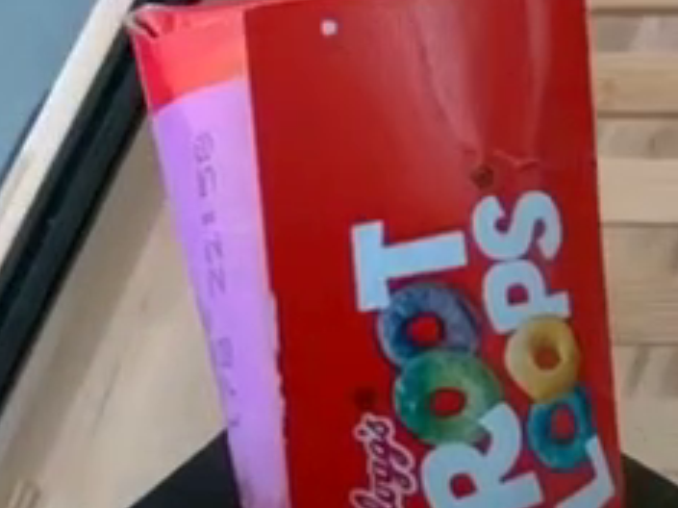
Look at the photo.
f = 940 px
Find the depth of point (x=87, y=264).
approx. 376 mm

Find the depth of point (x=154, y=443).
approx. 354 mm

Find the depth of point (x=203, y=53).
approx. 72 mm

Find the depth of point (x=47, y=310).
approx. 371 mm

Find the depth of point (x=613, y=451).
approx. 73 mm

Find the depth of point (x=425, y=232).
approx. 70 mm

